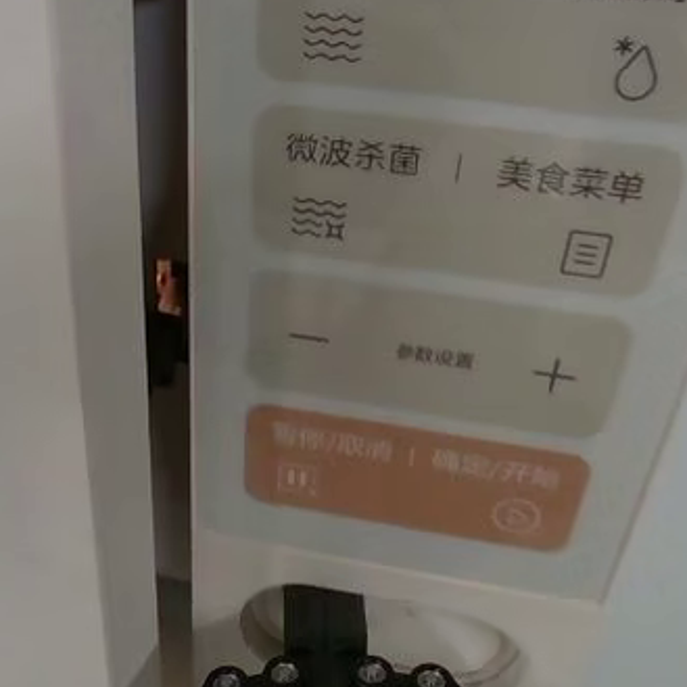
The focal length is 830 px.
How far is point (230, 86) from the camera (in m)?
0.114
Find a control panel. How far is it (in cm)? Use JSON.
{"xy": [452, 178], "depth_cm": 11.4}
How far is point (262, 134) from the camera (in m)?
0.117
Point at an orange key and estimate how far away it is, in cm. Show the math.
Position in the image: (408, 477)
Opposite edges: (246, 451), (580, 507)
Span in pixels = √((580 − 246)² + (507 − 451)²) = 339 px
Actual span ≈ 5.8 cm
Distance from the camera = focal length × actual span / span in pixels = 830 × 5.8 / 339 = 14.2 cm
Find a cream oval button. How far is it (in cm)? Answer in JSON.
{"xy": [481, 656], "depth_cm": 16.4}
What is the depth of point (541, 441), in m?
0.133
